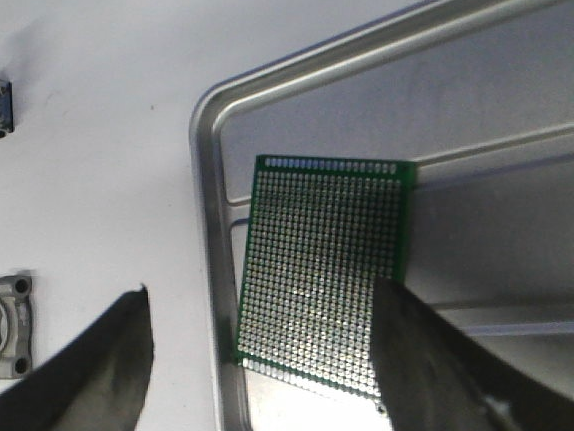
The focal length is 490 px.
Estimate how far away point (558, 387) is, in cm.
13.0
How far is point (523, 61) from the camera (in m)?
0.142
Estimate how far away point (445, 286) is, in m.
0.148
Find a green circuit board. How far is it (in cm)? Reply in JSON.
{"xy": [328, 231], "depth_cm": 17.0}
